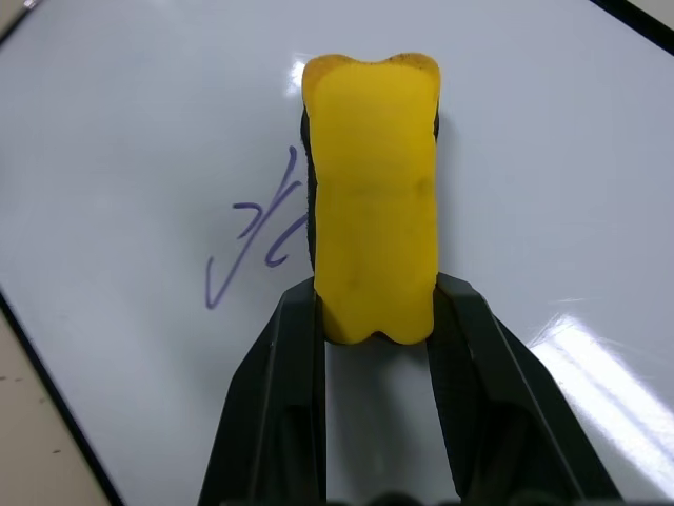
- Does point (649, 346) lie beyond 0.2 m of the camera?
= Nope.
- From where this photo was taken, how far away is the eraser at (370, 211) in m? Digits only. Answer 'skip' if you can't see it.
= 0.089
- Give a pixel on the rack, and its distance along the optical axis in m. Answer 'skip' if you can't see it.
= skip
